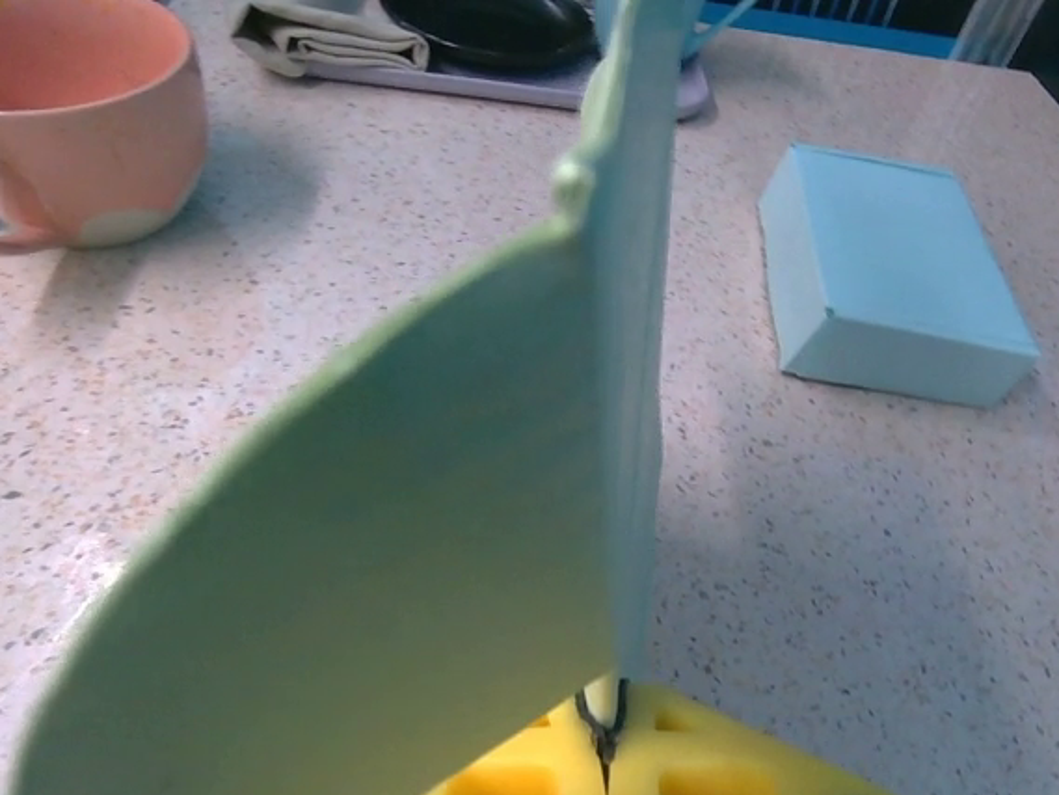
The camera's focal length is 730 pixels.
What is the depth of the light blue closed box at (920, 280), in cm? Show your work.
True span ~ 12.3 cm
Endpoints: (766, 255), (1014, 296)
Apparent span = sqrt((1014 - 766)**2 + (296 - 255)**2) = 251 px
Distance = focal length * true span / apparent span = 730 * 12.3 / 251 = 35.8 cm
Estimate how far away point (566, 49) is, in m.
0.493
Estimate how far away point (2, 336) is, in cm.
29.6
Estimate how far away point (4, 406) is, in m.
0.275
